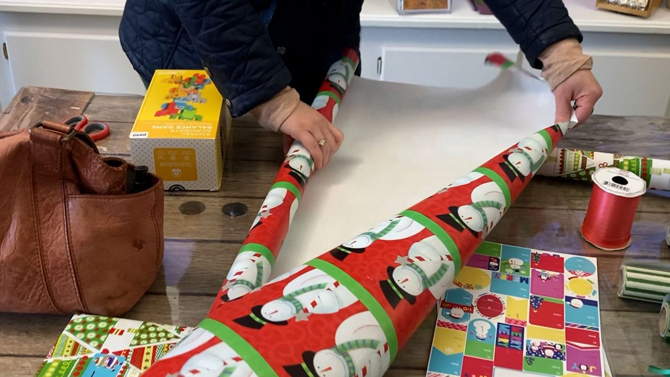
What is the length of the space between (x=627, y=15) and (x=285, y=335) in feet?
6.78

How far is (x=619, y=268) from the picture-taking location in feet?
2.98

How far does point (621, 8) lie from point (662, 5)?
237 mm

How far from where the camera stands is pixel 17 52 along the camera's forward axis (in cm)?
232

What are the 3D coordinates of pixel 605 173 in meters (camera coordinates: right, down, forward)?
(0.42, -0.02, 0.96)

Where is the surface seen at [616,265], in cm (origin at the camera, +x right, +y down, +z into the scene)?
(42, 12, 92)

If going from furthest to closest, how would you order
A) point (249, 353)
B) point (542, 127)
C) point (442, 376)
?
1. point (542, 127)
2. point (442, 376)
3. point (249, 353)

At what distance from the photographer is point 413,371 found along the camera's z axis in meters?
0.74

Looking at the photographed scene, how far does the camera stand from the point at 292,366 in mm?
578

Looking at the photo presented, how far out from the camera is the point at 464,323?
0.79 m

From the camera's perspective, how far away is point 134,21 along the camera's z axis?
1241 millimetres

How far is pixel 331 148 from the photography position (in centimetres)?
102

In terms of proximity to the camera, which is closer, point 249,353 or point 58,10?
point 249,353

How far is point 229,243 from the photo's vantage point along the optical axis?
94 centimetres

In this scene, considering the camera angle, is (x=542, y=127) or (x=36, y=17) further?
(x=36, y=17)

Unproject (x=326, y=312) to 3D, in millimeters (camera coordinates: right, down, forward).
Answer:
(-8, 129, 634)

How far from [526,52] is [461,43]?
111 cm

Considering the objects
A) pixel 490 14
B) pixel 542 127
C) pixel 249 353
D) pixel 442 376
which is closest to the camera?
pixel 249 353

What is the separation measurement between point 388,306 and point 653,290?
1.36ft

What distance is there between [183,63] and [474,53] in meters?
1.35

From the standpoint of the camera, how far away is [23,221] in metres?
0.75

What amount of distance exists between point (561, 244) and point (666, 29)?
156 cm

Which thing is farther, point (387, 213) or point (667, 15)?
point (667, 15)
